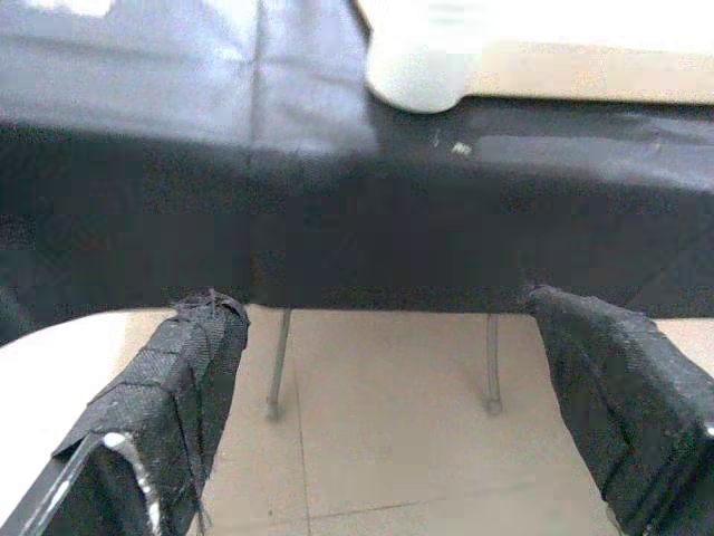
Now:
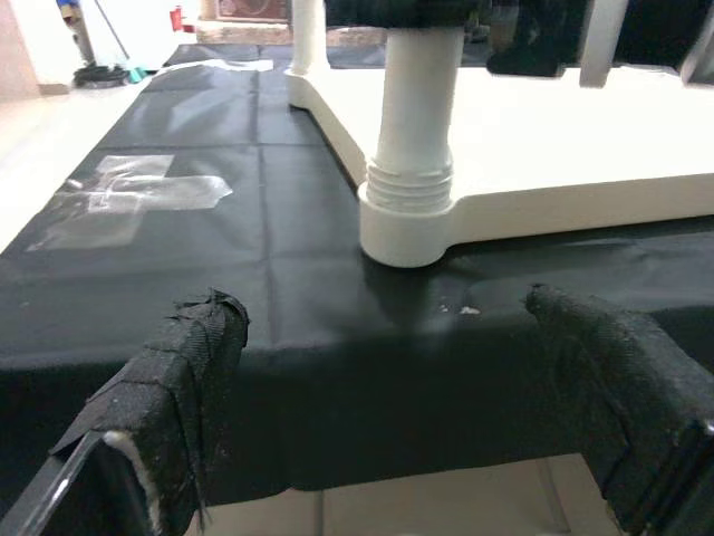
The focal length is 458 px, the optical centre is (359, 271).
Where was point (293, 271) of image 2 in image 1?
[284, 78]
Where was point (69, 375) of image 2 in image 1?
[26, 136]
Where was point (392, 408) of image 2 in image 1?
[366, 233]
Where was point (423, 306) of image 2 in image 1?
[417, 137]
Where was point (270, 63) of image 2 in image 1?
out of view
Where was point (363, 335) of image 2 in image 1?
[349, 153]
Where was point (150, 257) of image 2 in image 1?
[123, 33]
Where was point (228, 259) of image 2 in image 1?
[212, 53]
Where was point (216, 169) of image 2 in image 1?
out of view
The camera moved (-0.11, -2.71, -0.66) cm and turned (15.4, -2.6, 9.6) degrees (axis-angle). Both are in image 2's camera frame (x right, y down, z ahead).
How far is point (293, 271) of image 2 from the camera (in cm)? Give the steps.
Same point in image 1: (284, 78)
Lens distortion: small
Corrected for the turn = (284, 78) rotated by (-15.4, 2.6, -9.6) degrees = (291, 223)
Parallax in y = 223 - 271 = -48 px
Pixels from centre = 223 - 271 = -48 px
Depth = (focal length × move down - pixels from centre × move ahead) / parallax = (458 × (-2.71) - (-48) × (-0.66)) / (-48) = (-1241.18 - 31.68) / (-48) = -1272.86 / (-48) = 26.5 cm
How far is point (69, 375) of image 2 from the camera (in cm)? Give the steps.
Same point in image 1: (26, 136)
Lens distortion: small
Corrected for the turn = (26, 136) rotated by (-15.4, 2.6, -9.6) degrees = (58, 316)
Parallax in y = 316 - 375 = -59 px
Pixels from centre = 316 - 271 = 45 px
Depth = (focal length × move down - pixels from centre × move ahead) / parallax = (458 × (-2.71) - 45 × (-0.66)) / (-59) = (-1241.18 - (-29.7)) / (-59) = -1211.48 / (-59) = 20.5 cm
